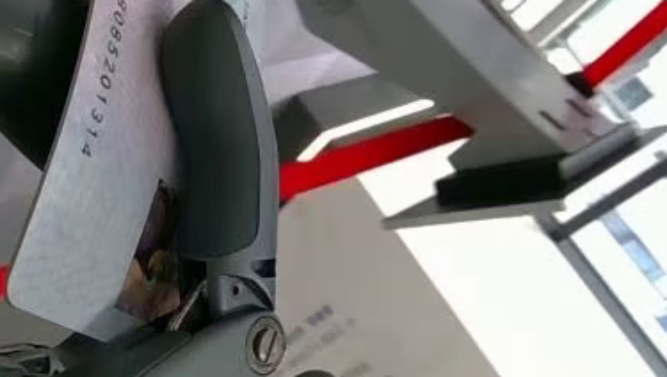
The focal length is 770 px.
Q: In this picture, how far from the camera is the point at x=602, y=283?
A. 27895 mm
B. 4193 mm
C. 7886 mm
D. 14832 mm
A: B
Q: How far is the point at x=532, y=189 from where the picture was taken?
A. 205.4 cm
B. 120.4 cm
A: B
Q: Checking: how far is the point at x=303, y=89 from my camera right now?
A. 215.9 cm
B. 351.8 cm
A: B
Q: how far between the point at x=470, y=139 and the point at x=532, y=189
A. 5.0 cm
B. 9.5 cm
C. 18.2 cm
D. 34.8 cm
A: C
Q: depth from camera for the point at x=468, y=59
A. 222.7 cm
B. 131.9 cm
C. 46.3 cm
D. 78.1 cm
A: B
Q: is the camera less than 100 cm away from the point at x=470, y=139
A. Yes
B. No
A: B
